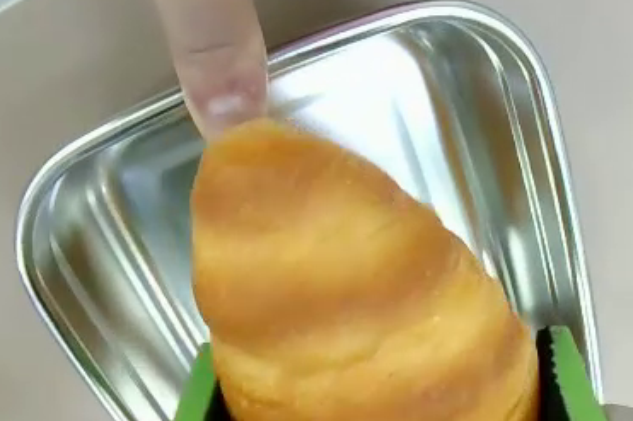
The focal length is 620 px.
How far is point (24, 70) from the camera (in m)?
0.160
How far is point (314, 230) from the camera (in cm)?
9.9
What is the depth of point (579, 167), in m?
0.208
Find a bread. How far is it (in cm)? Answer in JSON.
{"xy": [376, 360], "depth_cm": 10.0}
